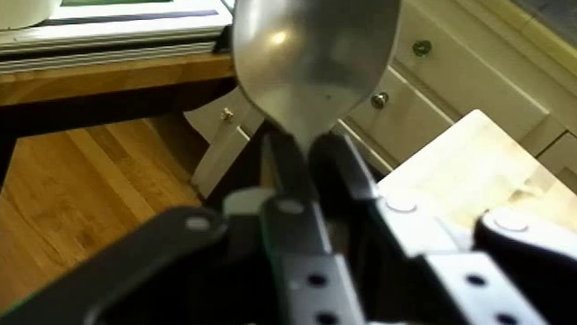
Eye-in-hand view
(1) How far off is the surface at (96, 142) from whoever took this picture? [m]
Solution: It's about 1.693 m away.
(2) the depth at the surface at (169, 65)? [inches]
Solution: The depth is 24.1 in.
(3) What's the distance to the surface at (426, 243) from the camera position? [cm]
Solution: It's 12.0 cm away.
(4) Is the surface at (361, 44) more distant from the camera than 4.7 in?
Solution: Yes
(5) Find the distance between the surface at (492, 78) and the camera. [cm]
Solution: Looks like 118.5 cm.
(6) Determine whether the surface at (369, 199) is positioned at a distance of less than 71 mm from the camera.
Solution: No
